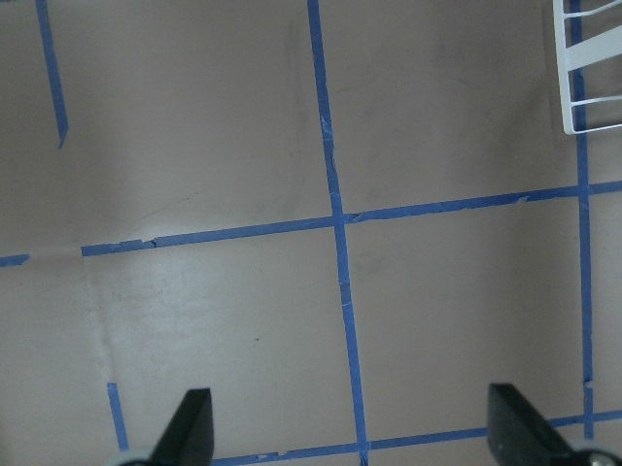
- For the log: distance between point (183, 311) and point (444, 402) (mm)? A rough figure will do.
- approx. 281mm
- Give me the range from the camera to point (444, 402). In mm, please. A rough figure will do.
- approx. 465mm
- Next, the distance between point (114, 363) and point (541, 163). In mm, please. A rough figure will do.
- approx. 462mm
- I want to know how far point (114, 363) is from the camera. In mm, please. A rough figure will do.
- approx. 454mm
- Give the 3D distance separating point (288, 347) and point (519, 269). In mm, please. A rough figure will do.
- approx. 241mm
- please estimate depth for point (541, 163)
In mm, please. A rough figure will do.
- approx. 430mm
